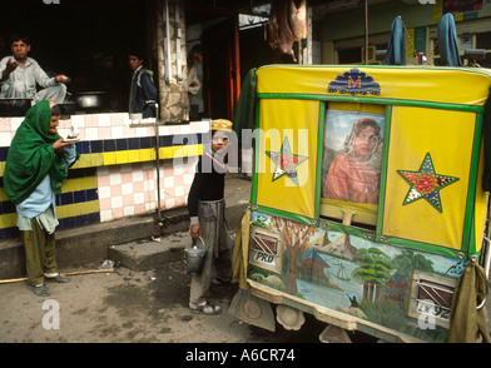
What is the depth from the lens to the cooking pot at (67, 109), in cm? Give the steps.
Edges: (58, 107), (76, 107)
Actual span parallel to the image plane ≈ 21.8 cm
Span in the image = 76 − 58 = 18 px
Focal length ≈ 410 px
Distance from the camera = focal length × actual span / span in the image = 410 × 21.8 / 18 = 496.6 cm
